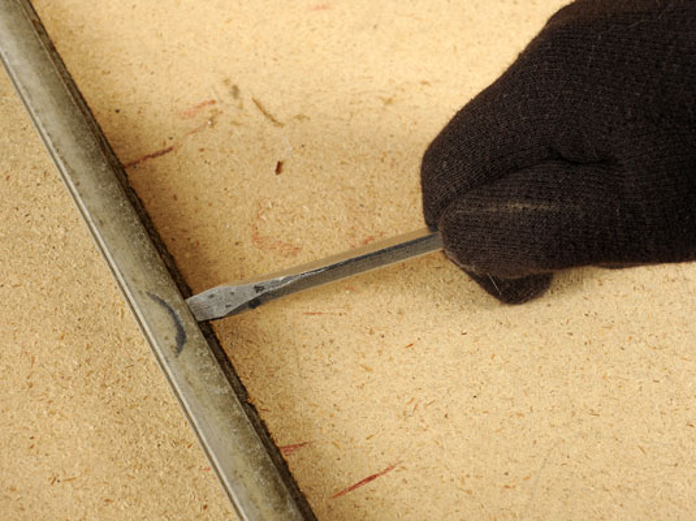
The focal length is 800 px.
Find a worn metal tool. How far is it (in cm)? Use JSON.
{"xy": [311, 275], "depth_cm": 22.8}
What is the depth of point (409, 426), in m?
0.248
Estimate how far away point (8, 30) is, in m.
0.238
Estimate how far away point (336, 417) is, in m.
0.247
